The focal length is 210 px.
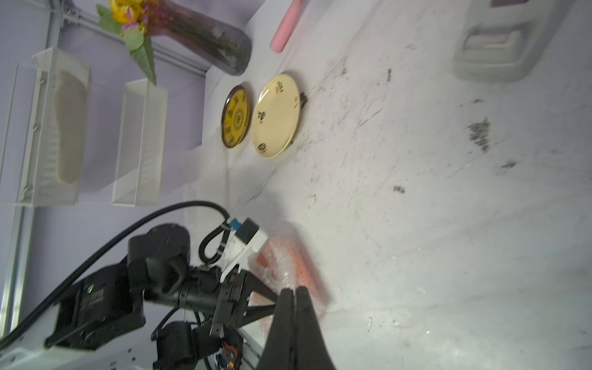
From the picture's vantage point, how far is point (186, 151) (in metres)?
0.737

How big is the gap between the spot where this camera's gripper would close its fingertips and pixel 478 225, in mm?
185

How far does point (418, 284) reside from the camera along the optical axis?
21.2 centimetres

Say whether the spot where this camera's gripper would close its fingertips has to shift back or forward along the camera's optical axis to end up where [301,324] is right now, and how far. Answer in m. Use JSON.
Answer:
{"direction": "back", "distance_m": 0.024}

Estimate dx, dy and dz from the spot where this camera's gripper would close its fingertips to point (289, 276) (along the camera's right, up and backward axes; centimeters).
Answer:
(-0.6, -8.0, -21.7)

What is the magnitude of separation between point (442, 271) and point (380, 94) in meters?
0.195

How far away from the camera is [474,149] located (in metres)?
0.187

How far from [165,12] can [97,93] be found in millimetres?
353

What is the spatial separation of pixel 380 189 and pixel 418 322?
132 mm

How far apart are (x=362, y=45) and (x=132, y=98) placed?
2.094ft

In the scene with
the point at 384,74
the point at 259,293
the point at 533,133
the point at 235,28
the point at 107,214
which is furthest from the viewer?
the point at 107,214

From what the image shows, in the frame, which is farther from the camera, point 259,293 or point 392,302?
point 259,293

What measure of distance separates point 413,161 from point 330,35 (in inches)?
9.29

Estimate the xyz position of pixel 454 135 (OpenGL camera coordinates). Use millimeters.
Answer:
(156, 43, -199)

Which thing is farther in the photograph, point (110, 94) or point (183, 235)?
point (110, 94)

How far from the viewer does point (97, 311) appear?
0.801 feet

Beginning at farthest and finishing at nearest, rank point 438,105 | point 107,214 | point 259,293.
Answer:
point 107,214 → point 259,293 → point 438,105

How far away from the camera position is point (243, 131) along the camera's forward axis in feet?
1.633

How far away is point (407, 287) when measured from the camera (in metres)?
0.220

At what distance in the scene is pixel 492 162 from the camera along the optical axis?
0.582 ft

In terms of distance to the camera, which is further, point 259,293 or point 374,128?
point 259,293

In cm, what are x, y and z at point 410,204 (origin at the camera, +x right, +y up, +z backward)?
(12.7, -2.2, -22.4)

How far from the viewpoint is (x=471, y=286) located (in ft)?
0.596

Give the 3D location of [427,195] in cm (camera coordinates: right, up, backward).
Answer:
(13.8, -1.1, -21.2)

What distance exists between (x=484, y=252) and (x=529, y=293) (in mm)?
34

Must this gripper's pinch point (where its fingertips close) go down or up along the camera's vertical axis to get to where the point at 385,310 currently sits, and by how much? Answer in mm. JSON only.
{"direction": "down", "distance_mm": 84}

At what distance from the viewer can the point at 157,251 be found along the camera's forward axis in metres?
0.258
